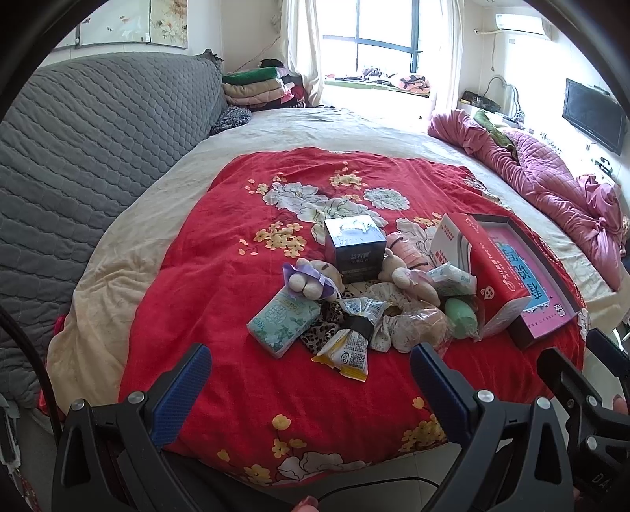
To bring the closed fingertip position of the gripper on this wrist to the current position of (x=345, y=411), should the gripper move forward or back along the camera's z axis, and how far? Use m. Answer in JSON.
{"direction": "forward", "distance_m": 0.091}

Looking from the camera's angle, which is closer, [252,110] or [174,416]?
[174,416]

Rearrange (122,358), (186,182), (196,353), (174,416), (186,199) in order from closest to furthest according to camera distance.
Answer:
(174,416)
(196,353)
(122,358)
(186,199)
(186,182)

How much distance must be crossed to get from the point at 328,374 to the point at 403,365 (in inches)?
3.48

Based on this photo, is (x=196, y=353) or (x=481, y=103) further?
(x=481, y=103)

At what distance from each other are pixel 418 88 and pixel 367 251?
323.4cm

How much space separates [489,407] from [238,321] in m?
0.281

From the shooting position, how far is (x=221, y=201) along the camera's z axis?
1.616 feet

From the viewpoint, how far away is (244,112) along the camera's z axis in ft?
4.374

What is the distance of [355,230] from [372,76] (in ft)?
11.236

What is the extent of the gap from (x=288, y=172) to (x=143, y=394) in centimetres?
62.9

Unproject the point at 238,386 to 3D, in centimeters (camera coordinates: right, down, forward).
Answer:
(-8.0, 11.9, 23.1)

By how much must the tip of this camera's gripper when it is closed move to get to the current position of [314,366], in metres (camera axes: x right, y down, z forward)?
(0.002, 0.065, 0.124)

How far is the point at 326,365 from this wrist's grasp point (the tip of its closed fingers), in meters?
0.142

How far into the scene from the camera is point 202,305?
297 mm

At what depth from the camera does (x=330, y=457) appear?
20.9 cm

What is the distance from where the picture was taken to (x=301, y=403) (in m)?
0.226

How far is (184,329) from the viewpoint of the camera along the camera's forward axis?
0.274 meters

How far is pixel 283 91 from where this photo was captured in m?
1.473

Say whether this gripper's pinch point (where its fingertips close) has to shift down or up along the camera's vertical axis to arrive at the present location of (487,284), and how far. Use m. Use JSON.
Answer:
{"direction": "up", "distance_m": 0.023}

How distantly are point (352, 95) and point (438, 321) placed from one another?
2.987m

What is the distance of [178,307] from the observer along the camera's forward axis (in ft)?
0.953

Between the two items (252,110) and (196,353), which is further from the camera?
(252,110)

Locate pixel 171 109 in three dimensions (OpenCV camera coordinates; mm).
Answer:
(-605, -711, 721)

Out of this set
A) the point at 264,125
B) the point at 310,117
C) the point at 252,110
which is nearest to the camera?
the point at 264,125

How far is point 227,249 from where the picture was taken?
382mm

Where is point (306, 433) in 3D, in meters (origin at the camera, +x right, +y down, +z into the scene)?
(-0.007, 0.161, 0.208)
